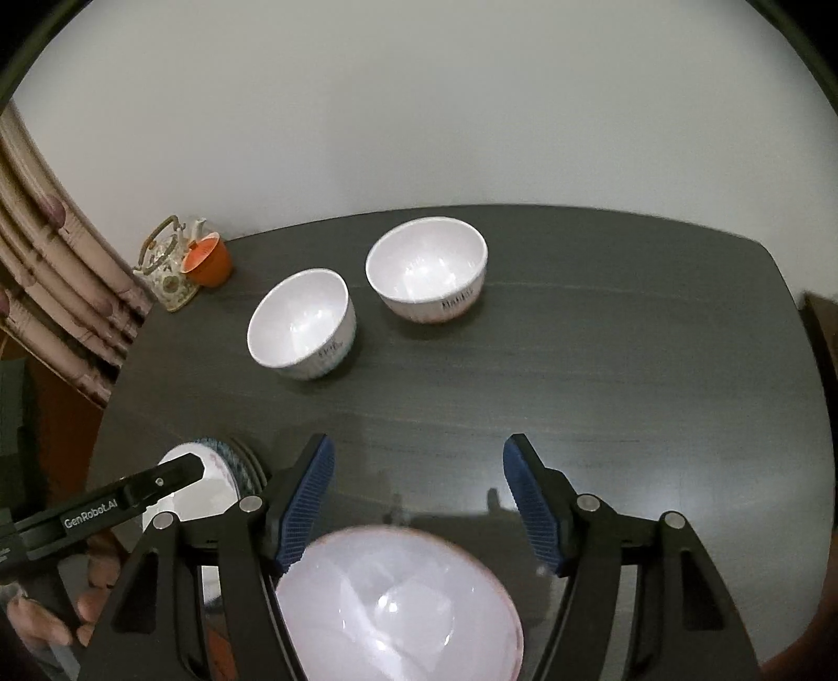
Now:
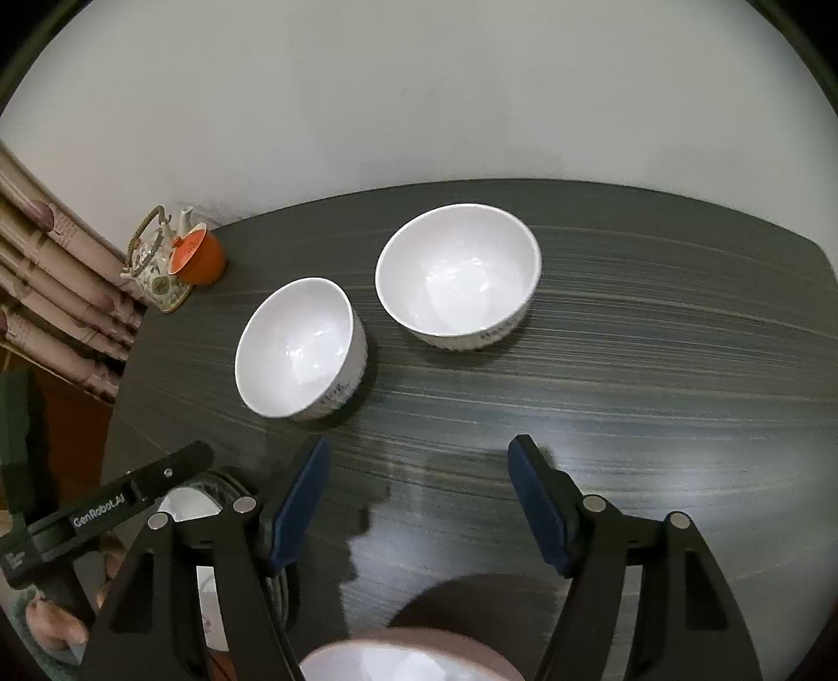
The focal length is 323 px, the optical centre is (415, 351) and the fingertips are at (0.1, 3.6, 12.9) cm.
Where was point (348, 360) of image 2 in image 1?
[342, 324]
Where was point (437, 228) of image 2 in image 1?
[414, 235]
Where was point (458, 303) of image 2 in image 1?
[428, 291]
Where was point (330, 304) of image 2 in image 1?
[330, 287]
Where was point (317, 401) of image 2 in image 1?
[317, 352]
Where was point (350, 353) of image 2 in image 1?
[344, 320]
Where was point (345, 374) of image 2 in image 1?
[340, 334]
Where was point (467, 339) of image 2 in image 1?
[432, 307]
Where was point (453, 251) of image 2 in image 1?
[426, 253]
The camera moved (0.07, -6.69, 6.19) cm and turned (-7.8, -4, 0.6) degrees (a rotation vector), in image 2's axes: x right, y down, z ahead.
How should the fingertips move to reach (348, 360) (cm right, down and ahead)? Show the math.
In image 1: (342, 324)
Lens distortion: small
Without the rotation = (342, 324) rotated by (7.8, 4, -0.6) degrees = (364, 280)
Shift in y = 280 - 360 = -80 px
Pixels from centre = 280 - 351 = -71 px
Depth = (focal length * move down - pixels from centre * move ahead) / shift = (323 * (-6.69) - (-71) * 6.19) / (-80) = (-2160.87 - (-439.49)) / (-80) = -1721.38 / (-80) = 21.5 cm
Right of the camera = (x - centre x) * depth / focal length = (348 - 415) * 21.5 / 323 = -4.5 cm
Down from the camera = (y - centre y) * depth / focal length = (360 - 351) * 21.5 / 323 = 0.6 cm
Offset = (right, down, depth) - fingertips = (-4.5, 0.6, 21.5) - (0.1, 3.6, 12.9) = (-4.6, -3.0, 8.6) cm
Between the fingers? no
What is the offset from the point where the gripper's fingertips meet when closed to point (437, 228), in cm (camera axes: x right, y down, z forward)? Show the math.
In image 1: (414, 235)
Lens distortion: small
Without the rotation = (414, 235) rotated by (7.8, 4, -0.6) degrees = (436, 182)
Shift in y = 182 - 228 = -46 px
Pixels from centre = 182 - 351 = -169 px
Depth = (focal length * move down - pixels from centre * move ahead) / shift = (323 * (-6.69) - (-169) * 6.19) / (-46) = (-2160.87 - (-1046.11)) / (-46) = -1114.76 / (-46) = 24.2 cm
Right of the camera ≈ 1.7 cm
Down from the camera ≈ -9.6 cm
Offset = (right, down, depth) - fingertips = (1.7, -9.6, 24.2) - (0.1, 3.6, 12.9) = (1.6, -13.2, 11.3) cm
Between the fingers? no
